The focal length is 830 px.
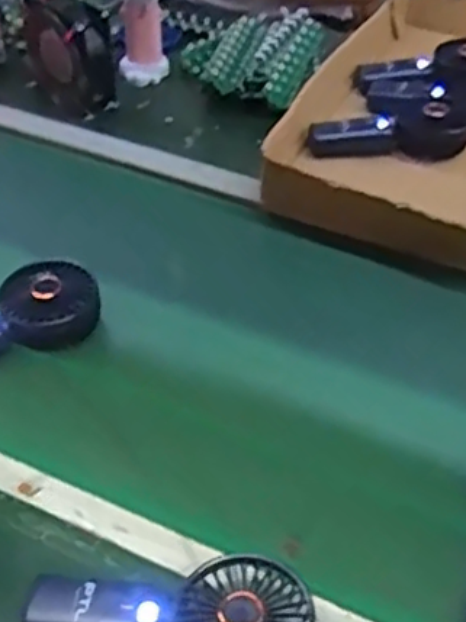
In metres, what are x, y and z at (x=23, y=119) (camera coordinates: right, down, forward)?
(-0.245, -0.222, 0.994)

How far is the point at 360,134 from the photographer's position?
0.94m

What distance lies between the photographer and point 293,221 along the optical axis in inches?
33.62

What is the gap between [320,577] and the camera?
0.57 metres

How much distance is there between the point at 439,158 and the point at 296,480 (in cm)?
46.0

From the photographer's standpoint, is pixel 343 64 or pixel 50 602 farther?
pixel 343 64

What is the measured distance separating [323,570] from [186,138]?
55.8 centimetres

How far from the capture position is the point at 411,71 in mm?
1031

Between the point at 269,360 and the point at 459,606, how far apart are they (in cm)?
26.3

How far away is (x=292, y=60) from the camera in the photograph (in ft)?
3.41

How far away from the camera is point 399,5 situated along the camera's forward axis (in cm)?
116.8

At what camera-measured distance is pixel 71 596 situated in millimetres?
516

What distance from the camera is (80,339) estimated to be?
2.389 feet

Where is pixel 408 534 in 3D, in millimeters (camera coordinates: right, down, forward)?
(128, 163, 590)

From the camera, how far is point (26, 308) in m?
0.71

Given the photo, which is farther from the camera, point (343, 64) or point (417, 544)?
point (343, 64)

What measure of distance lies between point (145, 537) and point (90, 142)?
53.3cm

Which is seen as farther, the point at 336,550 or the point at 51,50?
the point at 51,50

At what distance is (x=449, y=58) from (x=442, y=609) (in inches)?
28.70

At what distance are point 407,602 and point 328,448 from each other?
0.14 metres

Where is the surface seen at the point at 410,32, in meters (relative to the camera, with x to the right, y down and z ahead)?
(0.240, -0.375, 1.169)

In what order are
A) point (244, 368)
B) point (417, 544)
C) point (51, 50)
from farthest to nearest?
point (51, 50) > point (244, 368) > point (417, 544)

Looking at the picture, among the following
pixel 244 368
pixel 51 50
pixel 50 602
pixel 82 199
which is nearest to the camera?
pixel 50 602
